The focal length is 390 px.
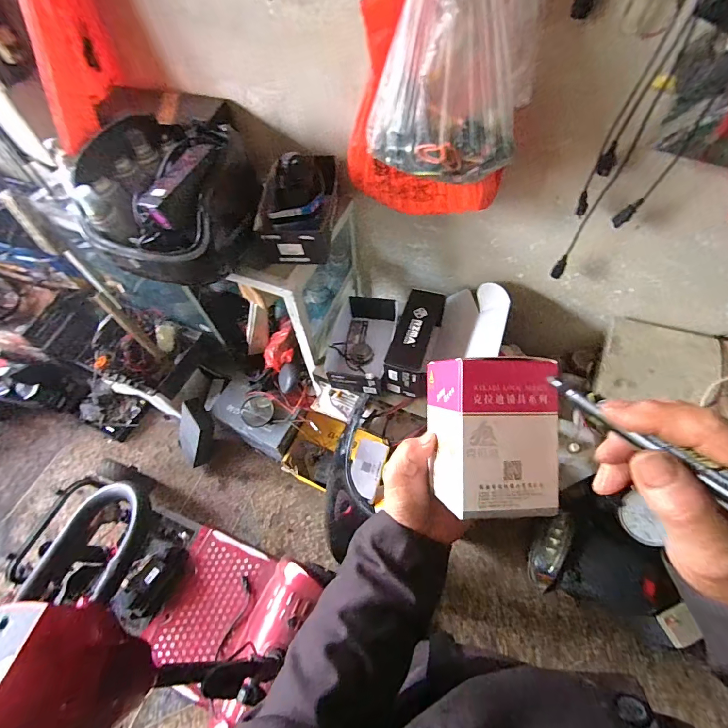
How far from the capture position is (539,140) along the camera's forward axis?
0.732m

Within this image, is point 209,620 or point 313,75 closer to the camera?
point 313,75

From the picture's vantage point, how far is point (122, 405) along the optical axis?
157.7 centimetres

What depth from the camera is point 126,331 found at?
1.276m

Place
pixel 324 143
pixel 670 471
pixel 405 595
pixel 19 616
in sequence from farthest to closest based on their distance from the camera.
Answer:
1. pixel 324 143
2. pixel 19 616
3. pixel 405 595
4. pixel 670 471

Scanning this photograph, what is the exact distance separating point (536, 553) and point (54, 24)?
182.7 cm

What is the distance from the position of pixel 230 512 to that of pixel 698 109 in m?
1.571

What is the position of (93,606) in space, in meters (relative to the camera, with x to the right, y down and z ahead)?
(-0.344, 0.309, 0.492)

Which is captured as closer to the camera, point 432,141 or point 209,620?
point 432,141

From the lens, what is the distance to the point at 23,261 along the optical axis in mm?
1257

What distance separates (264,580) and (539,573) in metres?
0.856

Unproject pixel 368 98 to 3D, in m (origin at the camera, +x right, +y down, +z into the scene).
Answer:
(0.008, -0.471, 0.686)

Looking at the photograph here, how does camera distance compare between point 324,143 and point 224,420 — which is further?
point 224,420

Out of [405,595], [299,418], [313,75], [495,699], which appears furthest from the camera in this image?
[299,418]

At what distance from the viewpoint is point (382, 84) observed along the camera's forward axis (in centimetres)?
64.1

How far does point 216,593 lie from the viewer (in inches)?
45.08

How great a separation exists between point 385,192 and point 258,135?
0.374m

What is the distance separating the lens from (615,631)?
1152 millimetres

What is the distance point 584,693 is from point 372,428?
911 mm

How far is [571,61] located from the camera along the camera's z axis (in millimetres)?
611

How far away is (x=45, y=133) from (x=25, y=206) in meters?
0.279

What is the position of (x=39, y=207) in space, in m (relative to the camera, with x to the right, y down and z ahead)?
(-0.857, -0.412, 1.020)

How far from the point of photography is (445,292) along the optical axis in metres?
1.170
